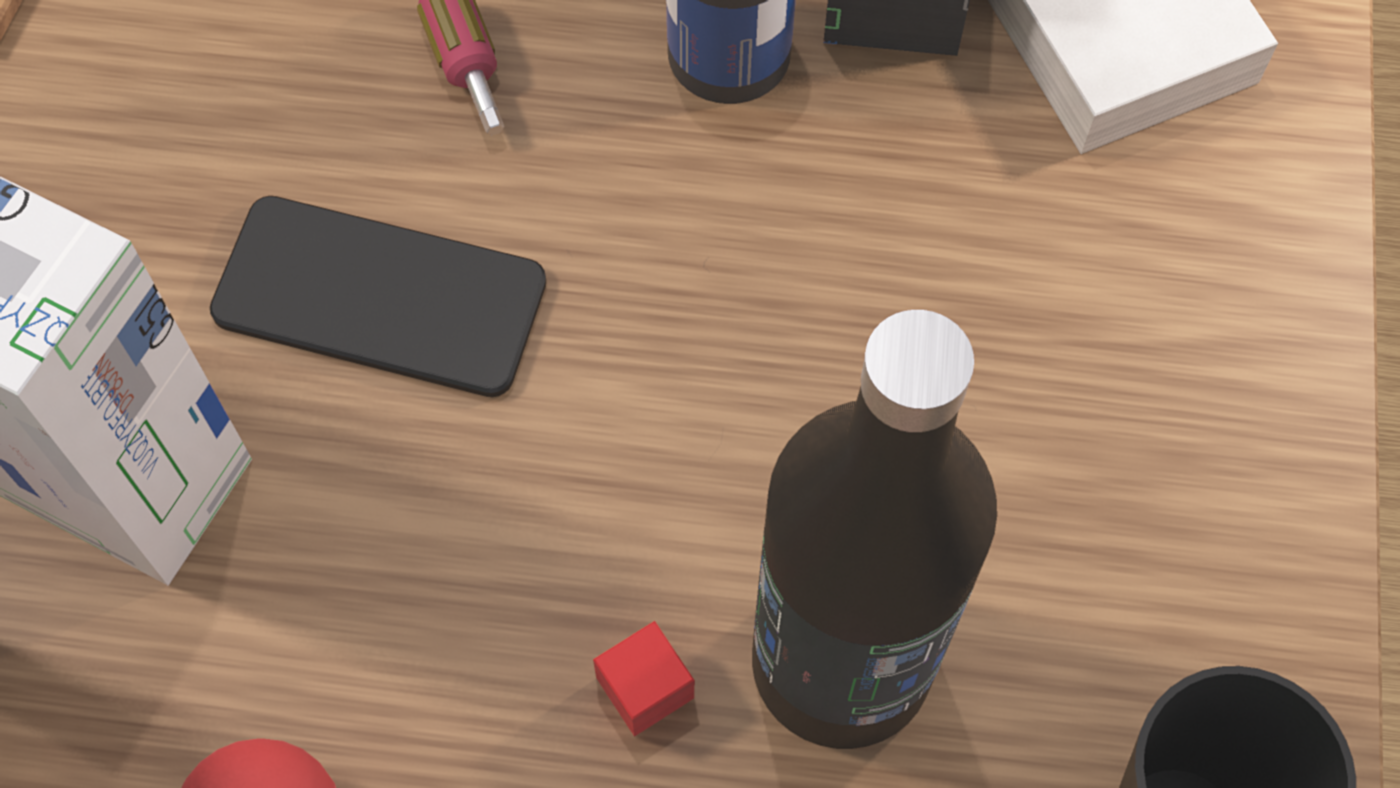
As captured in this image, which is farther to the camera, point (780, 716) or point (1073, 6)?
point (1073, 6)

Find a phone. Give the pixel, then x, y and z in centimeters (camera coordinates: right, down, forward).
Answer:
[379,295], at (-14.3, -4.4, 87.3)

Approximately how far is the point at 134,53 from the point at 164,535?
263mm

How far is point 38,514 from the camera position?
32.80 inches

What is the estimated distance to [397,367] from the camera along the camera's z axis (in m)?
0.860

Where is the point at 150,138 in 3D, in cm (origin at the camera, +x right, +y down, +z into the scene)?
(-25.8, -12.0, 91.5)

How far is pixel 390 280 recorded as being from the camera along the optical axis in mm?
876

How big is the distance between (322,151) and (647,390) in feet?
0.642

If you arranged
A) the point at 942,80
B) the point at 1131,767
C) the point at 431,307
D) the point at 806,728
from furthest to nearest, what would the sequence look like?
the point at 942,80
the point at 431,307
the point at 806,728
the point at 1131,767

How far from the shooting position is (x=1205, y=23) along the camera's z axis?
2.957ft

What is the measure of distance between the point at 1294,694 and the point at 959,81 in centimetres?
35.5

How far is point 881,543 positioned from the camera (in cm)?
60.7

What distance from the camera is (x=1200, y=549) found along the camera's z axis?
835 millimetres

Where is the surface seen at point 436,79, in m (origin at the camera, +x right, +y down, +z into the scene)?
(-0.125, -0.150, 0.928)

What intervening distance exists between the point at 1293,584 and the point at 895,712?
0.194m

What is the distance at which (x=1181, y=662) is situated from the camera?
2.675ft

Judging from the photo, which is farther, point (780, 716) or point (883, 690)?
point (780, 716)

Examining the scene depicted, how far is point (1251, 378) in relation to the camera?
0.868 meters

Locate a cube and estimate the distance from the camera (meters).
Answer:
(644, 678), 0.781 meters
